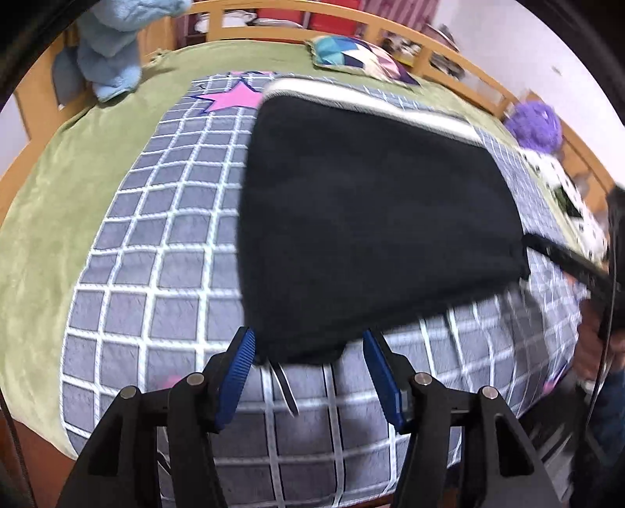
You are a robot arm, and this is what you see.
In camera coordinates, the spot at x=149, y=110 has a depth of 29.6cm.
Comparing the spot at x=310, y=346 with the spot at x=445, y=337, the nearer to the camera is the spot at x=310, y=346.
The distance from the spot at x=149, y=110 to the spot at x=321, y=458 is 55.0cm.
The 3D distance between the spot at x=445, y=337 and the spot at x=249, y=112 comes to 38.8cm.
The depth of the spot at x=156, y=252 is 16.9cm.
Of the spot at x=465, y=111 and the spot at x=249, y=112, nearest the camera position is the spot at x=249, y=112.
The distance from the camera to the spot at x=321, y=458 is 12.2cm.
